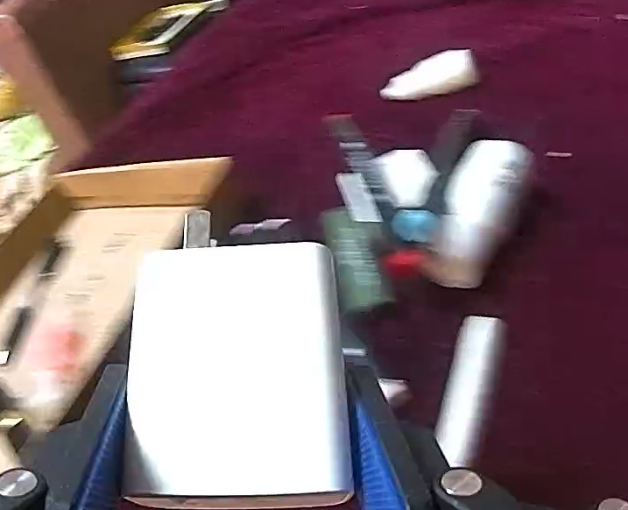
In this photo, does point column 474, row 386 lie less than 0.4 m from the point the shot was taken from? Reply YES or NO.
YES

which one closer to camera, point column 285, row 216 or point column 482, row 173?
It looks like point column 482, row 173 is nearer.

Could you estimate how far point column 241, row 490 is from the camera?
Maybe 0.091 m.

